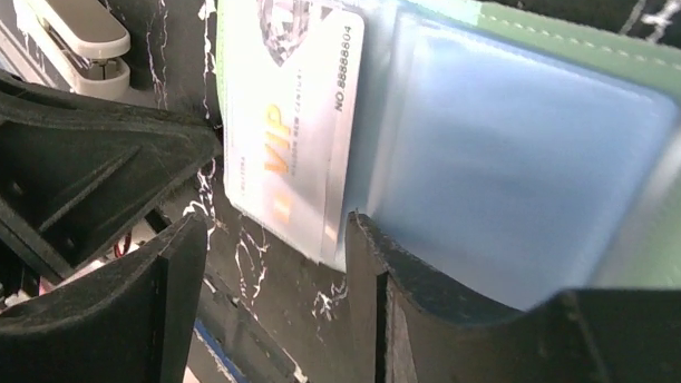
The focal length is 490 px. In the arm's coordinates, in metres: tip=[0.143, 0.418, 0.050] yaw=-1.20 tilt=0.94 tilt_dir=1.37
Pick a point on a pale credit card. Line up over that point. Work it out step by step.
Pale credit card: at (292, 36)
Going straight down, the gripper lands at: (320, 202)
Offset right in the image ≈ -0.010 m
Offset up in the image ≈ 0.053 m
Image right, in the arm's axes = (cos(yaw), sin(yaw)) = (cos(-1.20), sin(-1.20)) = (0.362, -0.932)
Image up, in the arm's axes = (-sin(yaw), cos(yaw)) = (0.932, 0.362)
Move = offset right · image right + offset up · image up = -0.010 · (0.362, -0.932) + 0.053 · (0.932, 0.362) = (0.046, 0.029) m
Target = tip + move = (0.143, 0.418) + (0.046, 0.029) = (0.189, 0.447) m
Distance to move = √(0.046² + 0.029²) = 0.054 m
Lined up before the move (within 0.02 m)? 0.054 ≥ 0.02, so no
